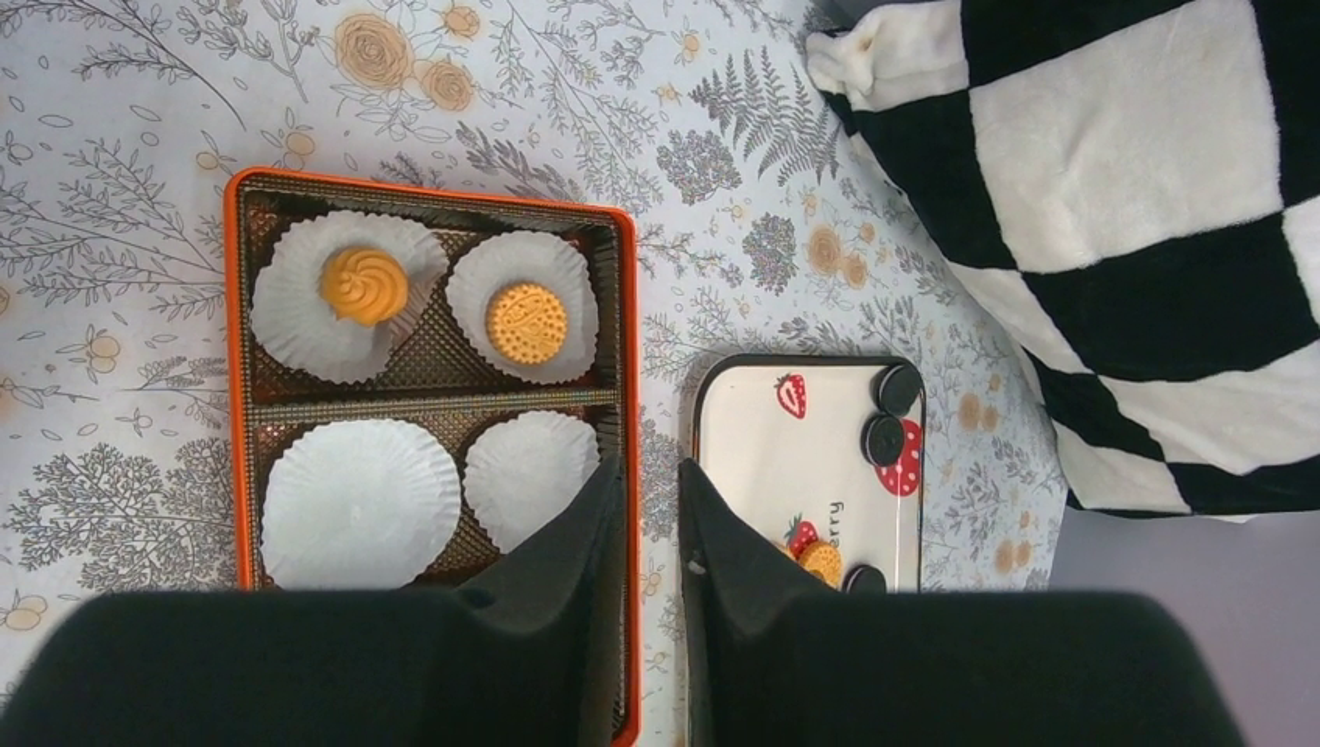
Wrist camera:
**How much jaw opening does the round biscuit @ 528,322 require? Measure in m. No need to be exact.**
approx. 0.05 m

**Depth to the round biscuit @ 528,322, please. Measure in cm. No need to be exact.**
approx. 39 cm

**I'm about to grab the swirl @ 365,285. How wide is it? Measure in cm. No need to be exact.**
approx. 4 cm

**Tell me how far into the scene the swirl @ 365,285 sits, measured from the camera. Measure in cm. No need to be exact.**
approx. 33 cm

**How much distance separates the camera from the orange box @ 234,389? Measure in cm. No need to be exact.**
approx. 28 cm

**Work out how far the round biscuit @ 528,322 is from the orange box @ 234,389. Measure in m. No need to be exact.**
approx. 0.16 m

